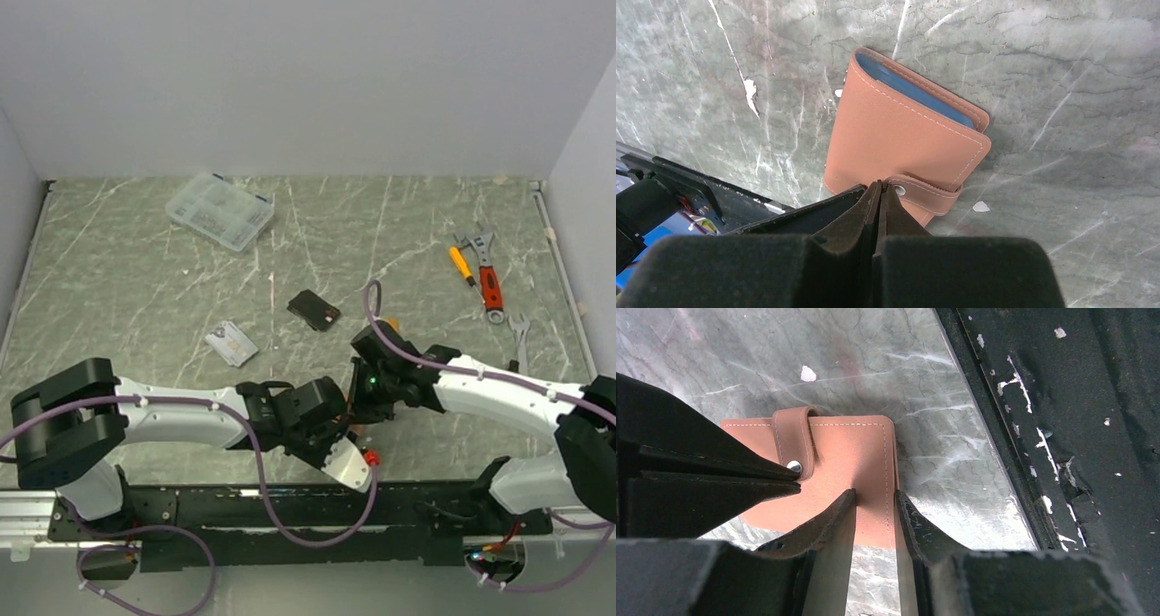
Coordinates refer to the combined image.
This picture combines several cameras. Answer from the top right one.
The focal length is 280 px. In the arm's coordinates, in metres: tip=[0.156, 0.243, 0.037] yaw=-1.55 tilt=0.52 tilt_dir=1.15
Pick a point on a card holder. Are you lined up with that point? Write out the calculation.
Card holder: at (898, 131)
Spot straight below the gripper: (891, 175)
Error right in the picture ~ 0.005 m
Error up in the picture ~ 0.032 m
Picture right, in the arm's axes = (cos(yaw), sin(yaw)) = (cos(-1.55), sin(-1.55)) = (0.021, -1.000)
Picture up, in the arm's axes = (-sin(yaw), cos(yaw)) = (1.000, 0.021)
Move = error right * picture right + error up * picture up = 0.005 * (0.021, -1.000) + 0.032 * (1.000, 0.021) = (0.032, -0.004) m
New position = tip + move = (0.156, 0.243) + (0.032, -0.004) = (0.188, 0.239) m
Length of the move = sqrt(0.032**2 + (-0.004)**2) = 0.032 m
Lined up (within 0.02 m)? 0.032 >= 0.02, so no
